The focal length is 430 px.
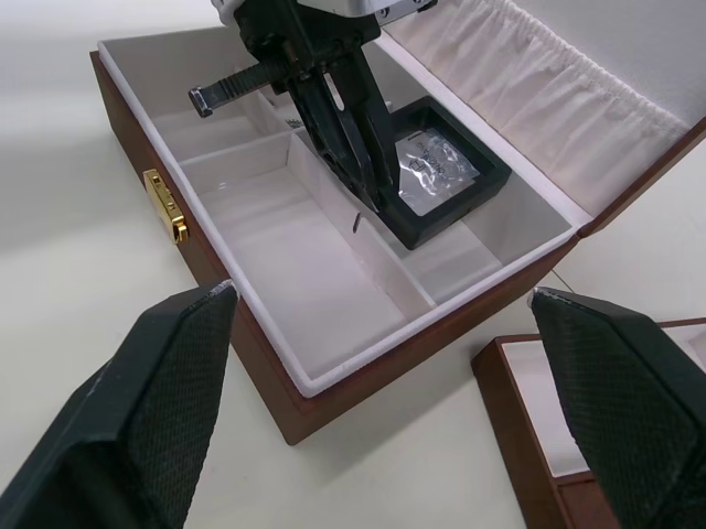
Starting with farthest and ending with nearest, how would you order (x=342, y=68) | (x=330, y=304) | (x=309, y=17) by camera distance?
1. (x=330, y=304)
2. (x=342, y=68)
3. (x=309, y=17)

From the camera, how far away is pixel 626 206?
22.6cm

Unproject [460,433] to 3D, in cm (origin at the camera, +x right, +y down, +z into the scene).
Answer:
(5.2, 8.3, 20.9)

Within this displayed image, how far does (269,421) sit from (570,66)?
0.784ft

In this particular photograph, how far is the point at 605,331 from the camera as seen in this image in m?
0.075

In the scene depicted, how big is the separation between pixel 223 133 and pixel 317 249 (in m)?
0.107

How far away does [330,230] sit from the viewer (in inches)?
9.96

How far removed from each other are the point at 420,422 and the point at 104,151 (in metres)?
0.241

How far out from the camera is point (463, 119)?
0.872 ft

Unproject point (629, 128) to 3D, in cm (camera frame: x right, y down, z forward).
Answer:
(14.2, -6.9, 21.8)

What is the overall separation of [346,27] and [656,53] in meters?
0.147

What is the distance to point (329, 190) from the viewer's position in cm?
24.9

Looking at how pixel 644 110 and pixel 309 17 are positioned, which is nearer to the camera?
pixel 309 17

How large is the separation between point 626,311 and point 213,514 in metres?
0.165

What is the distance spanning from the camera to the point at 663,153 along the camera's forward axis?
8.30 inches

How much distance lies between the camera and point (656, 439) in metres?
0.063

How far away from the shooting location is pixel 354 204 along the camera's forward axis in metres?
0.237

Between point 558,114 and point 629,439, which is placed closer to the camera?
point 629,439

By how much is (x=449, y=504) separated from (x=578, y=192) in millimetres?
181

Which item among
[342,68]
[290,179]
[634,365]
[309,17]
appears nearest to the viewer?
[634,365]

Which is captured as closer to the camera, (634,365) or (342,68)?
(634,365)

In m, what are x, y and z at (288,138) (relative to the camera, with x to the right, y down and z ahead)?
(-0.038, -0.074, 0.258)

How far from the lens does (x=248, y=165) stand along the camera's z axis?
0.255m
